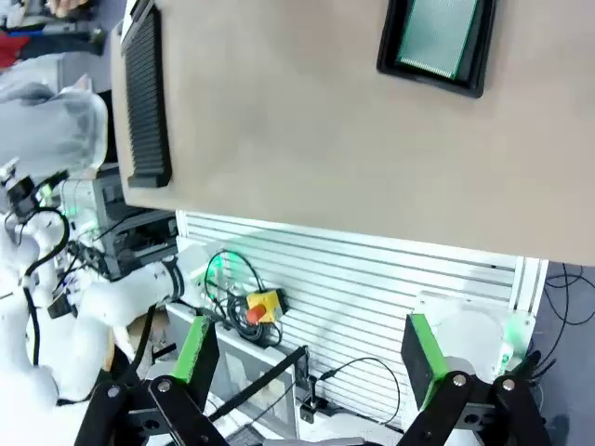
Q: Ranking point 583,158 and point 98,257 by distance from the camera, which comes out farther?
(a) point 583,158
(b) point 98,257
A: (b)
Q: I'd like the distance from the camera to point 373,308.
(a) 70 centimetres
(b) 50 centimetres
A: (a)
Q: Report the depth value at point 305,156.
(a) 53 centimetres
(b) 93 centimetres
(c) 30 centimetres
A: (a)
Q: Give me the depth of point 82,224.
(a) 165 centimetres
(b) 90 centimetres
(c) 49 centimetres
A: (a)
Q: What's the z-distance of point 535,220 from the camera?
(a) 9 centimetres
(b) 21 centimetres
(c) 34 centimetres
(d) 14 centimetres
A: (c)
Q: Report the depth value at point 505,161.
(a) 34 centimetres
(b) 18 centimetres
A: (a)
